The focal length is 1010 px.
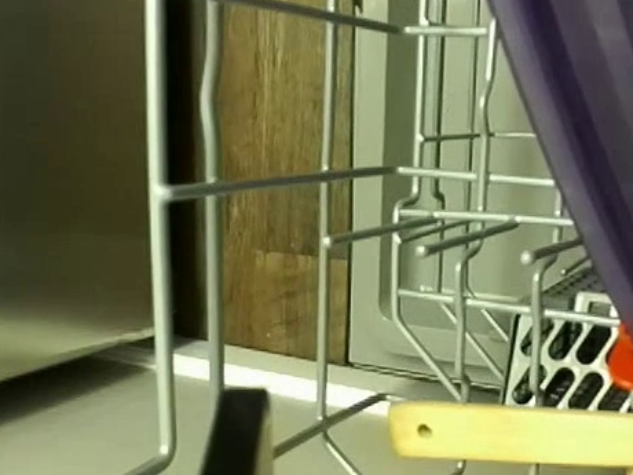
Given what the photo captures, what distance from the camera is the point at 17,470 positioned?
0.755 metres

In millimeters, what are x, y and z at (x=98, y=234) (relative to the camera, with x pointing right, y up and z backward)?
(-204, 1, -961)

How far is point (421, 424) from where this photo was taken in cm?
41.8

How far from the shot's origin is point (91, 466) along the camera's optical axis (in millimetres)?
765

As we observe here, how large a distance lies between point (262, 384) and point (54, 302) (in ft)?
0.722

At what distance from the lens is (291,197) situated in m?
1.036

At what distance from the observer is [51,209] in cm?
90.6

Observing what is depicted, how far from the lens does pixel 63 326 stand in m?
0.934

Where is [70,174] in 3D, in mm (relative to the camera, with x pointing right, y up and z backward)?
(-218, 55, -922)

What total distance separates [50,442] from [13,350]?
0.116 m

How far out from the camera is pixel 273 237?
1.054 m

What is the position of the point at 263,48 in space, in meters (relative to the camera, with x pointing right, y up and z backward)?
(-0.052, 0.185, -1.029)

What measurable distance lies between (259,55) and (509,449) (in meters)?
0.703

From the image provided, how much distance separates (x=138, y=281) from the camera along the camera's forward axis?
101.5 centimetres

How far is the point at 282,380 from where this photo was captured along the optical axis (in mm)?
1014
